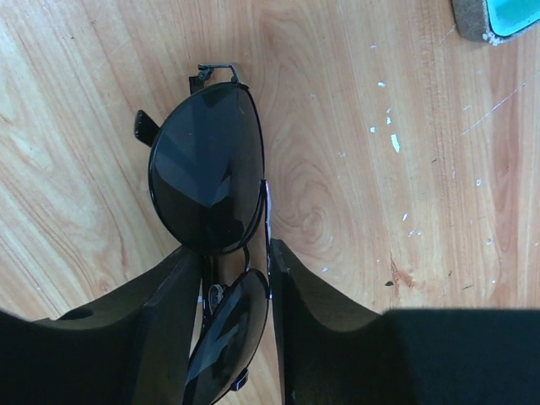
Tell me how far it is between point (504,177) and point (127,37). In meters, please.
Approximately 0.181 m.
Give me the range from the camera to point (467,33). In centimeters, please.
Around 14.1 cm.
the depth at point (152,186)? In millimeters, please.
Looks like 102 mm.
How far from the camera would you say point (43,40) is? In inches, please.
4.3 in or so.
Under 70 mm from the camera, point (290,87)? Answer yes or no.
no
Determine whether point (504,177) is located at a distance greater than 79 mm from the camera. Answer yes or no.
yes
